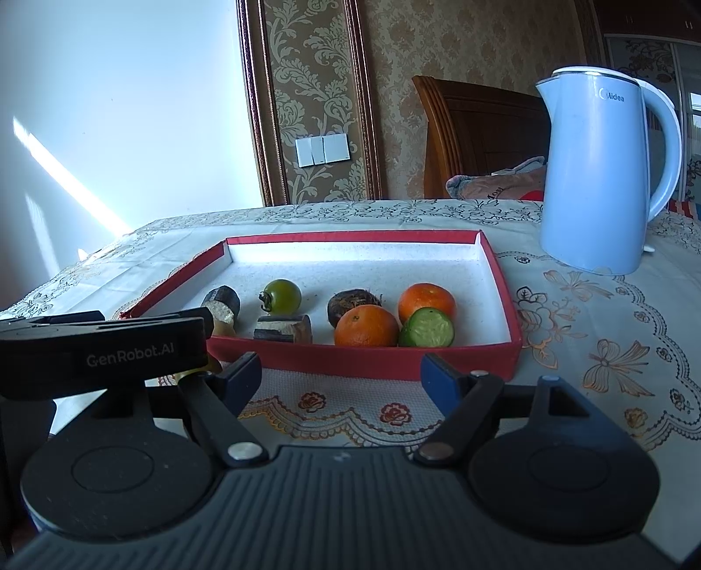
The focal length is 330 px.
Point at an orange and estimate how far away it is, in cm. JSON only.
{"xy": [366, 325], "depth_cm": 20.7}
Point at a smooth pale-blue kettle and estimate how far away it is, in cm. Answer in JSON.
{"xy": [600, 206], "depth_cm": 26.5}
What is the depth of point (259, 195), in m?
0.951
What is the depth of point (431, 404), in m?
0.178
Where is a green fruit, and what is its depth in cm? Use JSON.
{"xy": [429, 327], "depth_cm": 19.9}
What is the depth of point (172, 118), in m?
0.795
